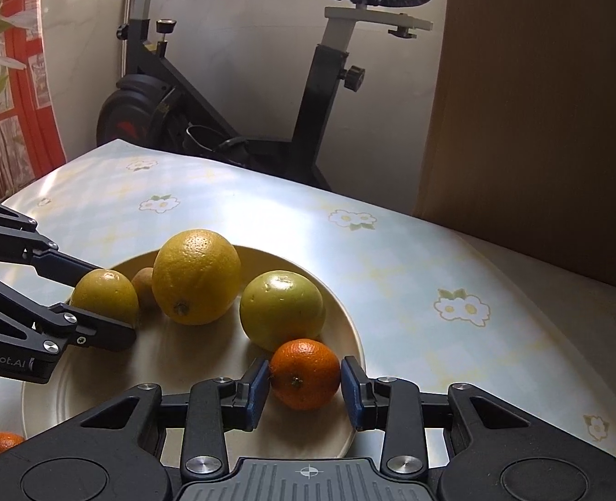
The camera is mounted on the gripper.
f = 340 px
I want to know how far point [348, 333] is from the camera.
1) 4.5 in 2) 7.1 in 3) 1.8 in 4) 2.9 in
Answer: 2
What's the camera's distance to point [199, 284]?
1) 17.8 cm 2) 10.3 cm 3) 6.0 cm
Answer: 1
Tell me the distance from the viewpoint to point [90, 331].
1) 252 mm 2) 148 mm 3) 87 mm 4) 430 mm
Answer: 2
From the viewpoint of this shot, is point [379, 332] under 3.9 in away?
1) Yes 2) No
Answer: 2
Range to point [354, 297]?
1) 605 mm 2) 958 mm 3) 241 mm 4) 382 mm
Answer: 3
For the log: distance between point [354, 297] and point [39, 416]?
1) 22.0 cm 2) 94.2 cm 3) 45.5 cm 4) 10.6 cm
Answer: 1
